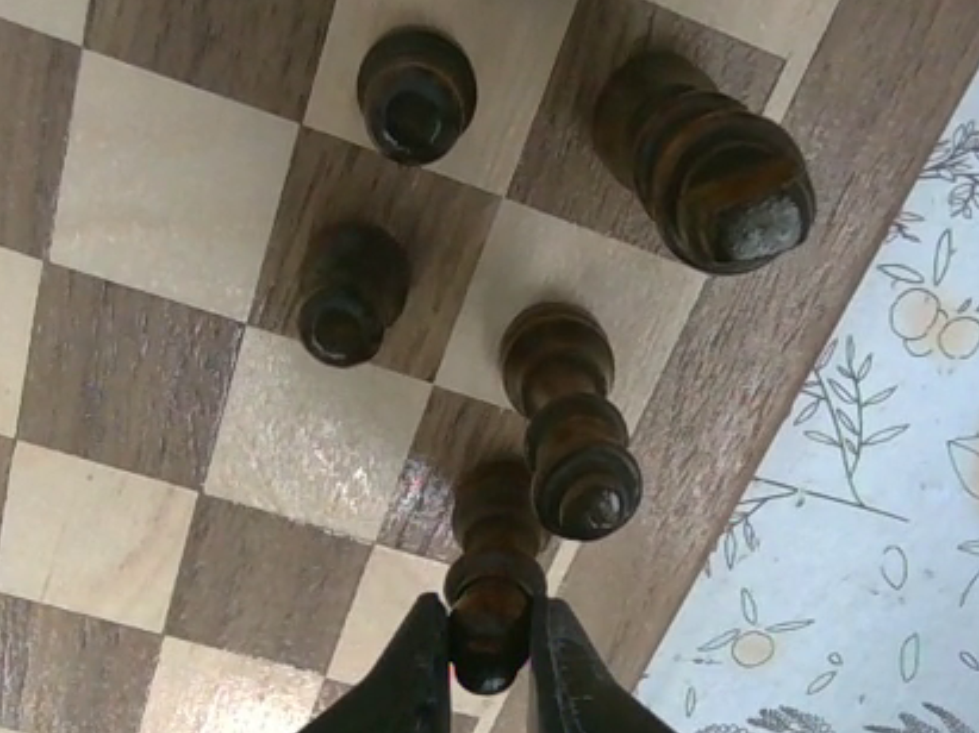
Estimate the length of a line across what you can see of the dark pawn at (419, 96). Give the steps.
Physical size ≈ 1.3 cm
Opposite edges: (358, 96), (475, 96)
Size in the image = 475 - 358 = 117 px
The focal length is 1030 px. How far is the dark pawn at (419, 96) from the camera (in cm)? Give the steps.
Distance = focal length · physical size / size in the image = 1030 · 1.3 / 117 = 11.4 cm
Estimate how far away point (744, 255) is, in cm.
9.9
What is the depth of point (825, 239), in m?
0.152
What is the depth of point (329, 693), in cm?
19.0
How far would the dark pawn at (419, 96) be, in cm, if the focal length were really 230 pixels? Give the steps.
Distance = focal length · physical size / size in the image = 230 · 1.3 / 117 = 2.6 cm
